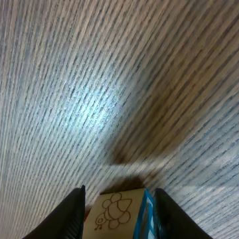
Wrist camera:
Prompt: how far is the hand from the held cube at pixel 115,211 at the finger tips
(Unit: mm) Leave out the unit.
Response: 12

